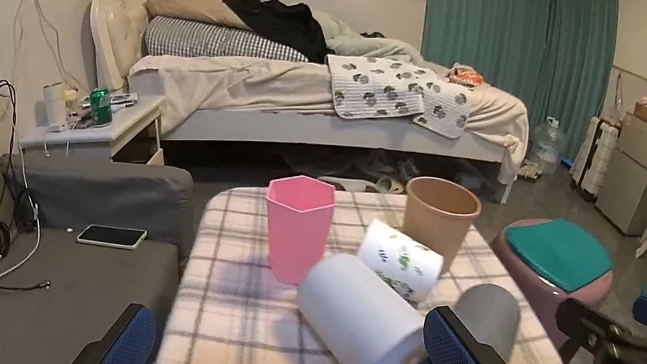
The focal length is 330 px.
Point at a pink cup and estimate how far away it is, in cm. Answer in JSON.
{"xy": [295, 240], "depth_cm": 30.0}
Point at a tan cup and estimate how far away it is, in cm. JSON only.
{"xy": [453, 202], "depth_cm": 35.9}
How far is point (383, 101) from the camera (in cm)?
129.7
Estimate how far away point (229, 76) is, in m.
1.27
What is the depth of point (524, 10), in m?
2.19
